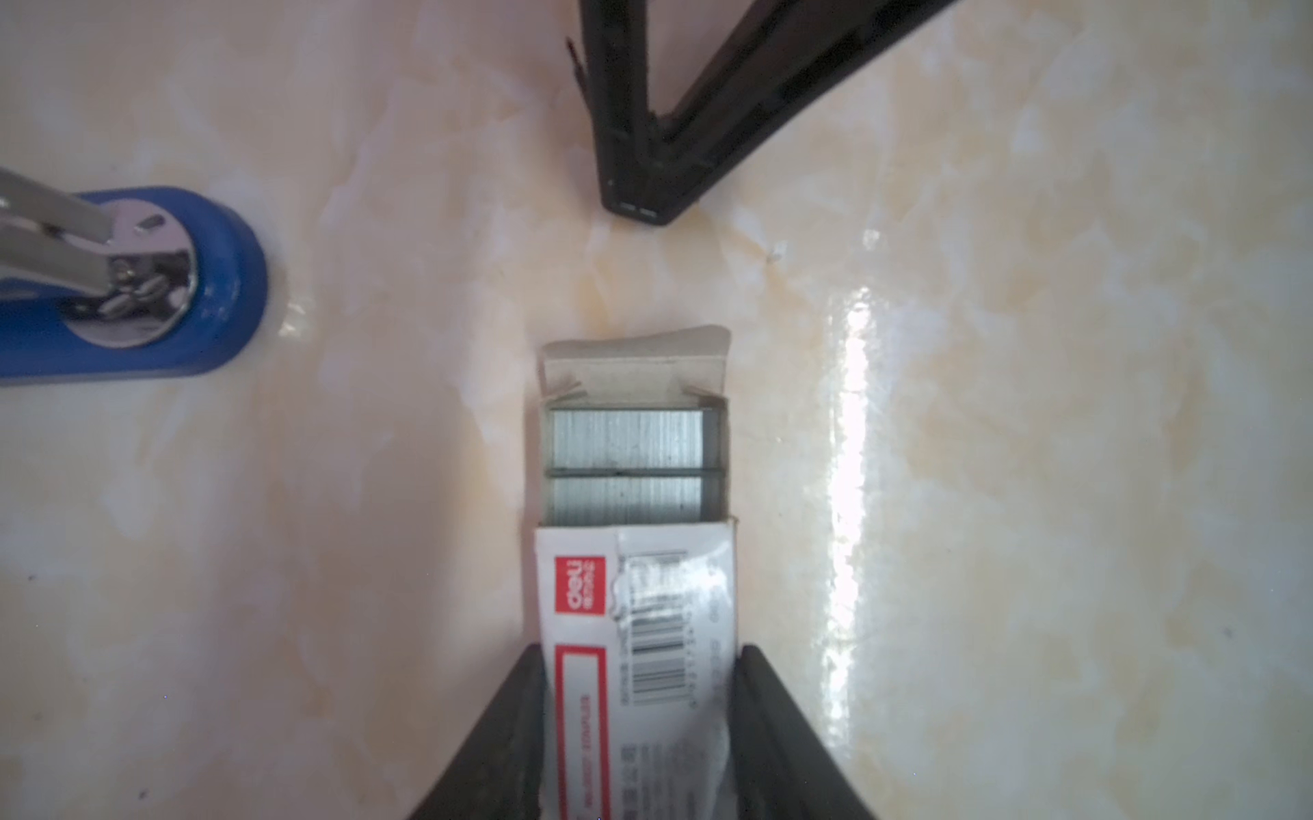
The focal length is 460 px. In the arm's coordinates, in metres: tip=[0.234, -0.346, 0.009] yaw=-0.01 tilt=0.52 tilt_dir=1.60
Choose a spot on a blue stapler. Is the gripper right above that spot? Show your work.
Blue stapler: pixel (134, 280)
Going straight down, the gripper lands at: (637, 673)
Offset right in the image ≈ -0.098 m
Offset up in the image ≈ 0.074 m
Image right, in the arm's axes = (cos(yaw), sin(yaw)) = (cos(-0.01), sin(-0.01)) = (1.000, -0.010)
Image up, in the arm's axes = (-sin(yaw), cos(yaw)) = (0.010, 1.000)
Move = offset right · image right + offset up · image up = -0.098 · (1.000, -0.010) + 0.074 · (0.010, 1.000) = (-0.097, 0.075) m
New position = tip + move = (0.234, -0.346) + (-0.097, 0.075) = (0.137, -0.271) m
Distance to move = √((-0.097)² + 0.075²) = 0.123 m
Lined up (within 0.02 m)? 0.123 ≥ 0.02, so no
